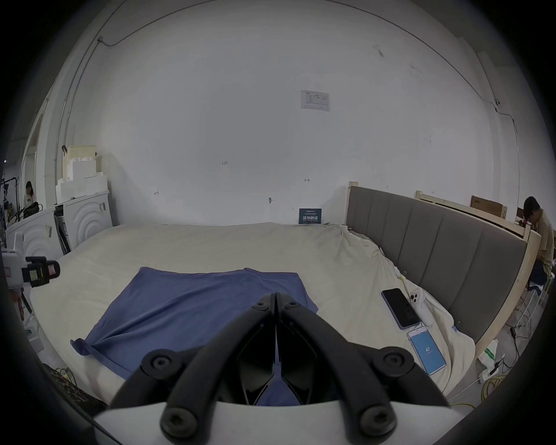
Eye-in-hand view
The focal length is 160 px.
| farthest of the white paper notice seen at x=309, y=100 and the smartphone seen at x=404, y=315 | the white paper notice |
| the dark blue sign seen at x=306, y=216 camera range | 127 centimetres |
